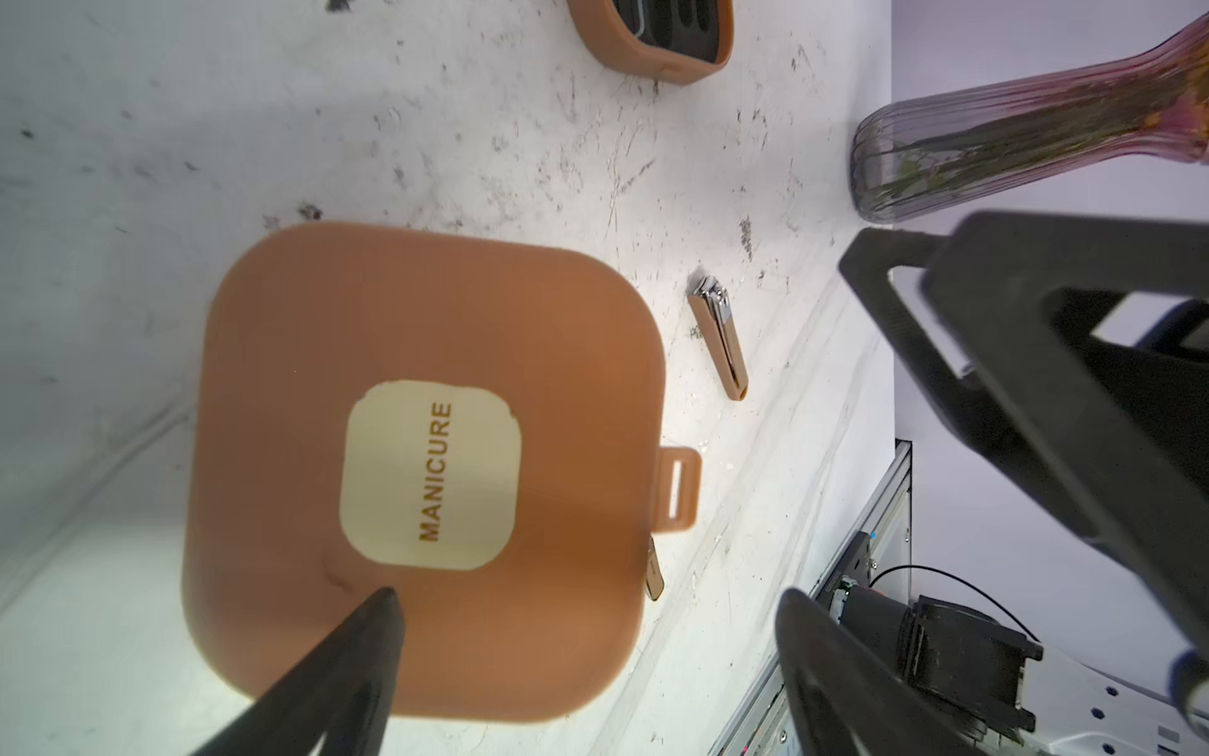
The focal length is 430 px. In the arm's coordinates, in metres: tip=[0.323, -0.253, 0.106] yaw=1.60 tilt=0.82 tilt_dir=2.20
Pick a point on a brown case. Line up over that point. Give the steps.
Brown case: at (611, 40)
Going straight down, the gripper lands at: (590, 609)
Gap right in the image ≈ 0.071 m
Gap up in the image ≈ 0.183 m
Image right, in the arm's axes = (cos(yaw), sin(yaw)) = (cos(1.60), sin(1.60)) = (-0.029, 1.000)
Image up, in the arm's axes = (-sin(yaw), cos(yaw)) = (-1.000, -0.029)
Move = gap right × image right + gap up × image up = 0.071 × (-0.029, 1.000) + 0.183 × (-1.000, -0.029) = (-0.185, 0.066) m
Target = tip + move = (0.323, -0.253) + (-0.185, 0.066) = (0.138, -0.187) m
Distance to move = √((-0.185)² + 0.066²) = 0.196 m
Lined up before the move (within 0.02 m)? 0.196 ≥ 0.02, so no
